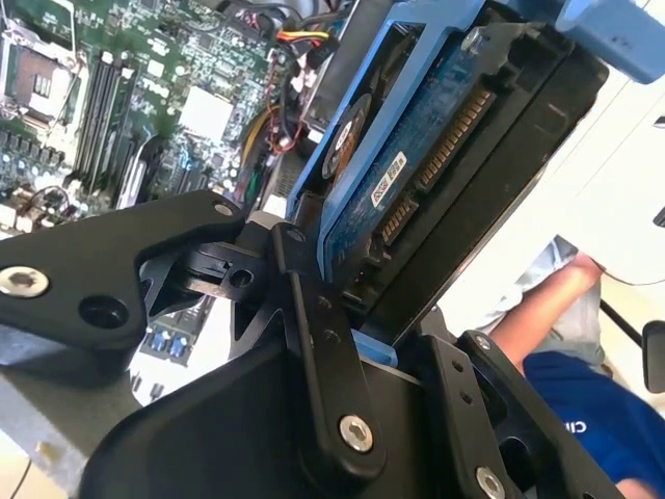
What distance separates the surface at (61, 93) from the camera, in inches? 16 inches
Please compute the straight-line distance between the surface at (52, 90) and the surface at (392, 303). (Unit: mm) 467 millimeters
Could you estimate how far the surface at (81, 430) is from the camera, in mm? 56 millimeters
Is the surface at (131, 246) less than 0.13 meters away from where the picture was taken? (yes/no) yes
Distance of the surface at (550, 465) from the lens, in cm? 9 centimeters
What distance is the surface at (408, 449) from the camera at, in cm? 7 centimeters
